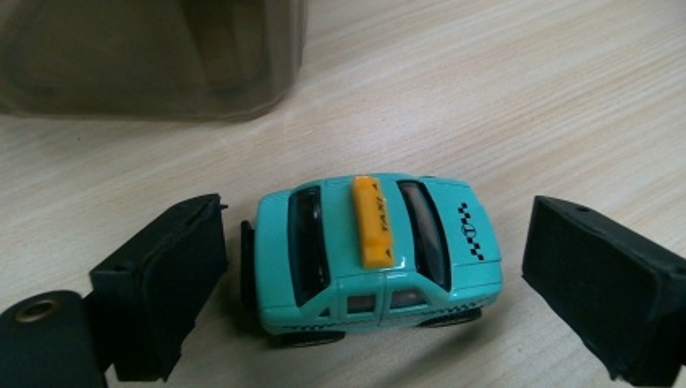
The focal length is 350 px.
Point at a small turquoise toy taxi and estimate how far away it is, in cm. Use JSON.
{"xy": [376, 251], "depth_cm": 7.2}
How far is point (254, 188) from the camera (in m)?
0.119
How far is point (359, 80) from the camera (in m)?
0.144
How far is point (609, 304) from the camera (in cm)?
6.6
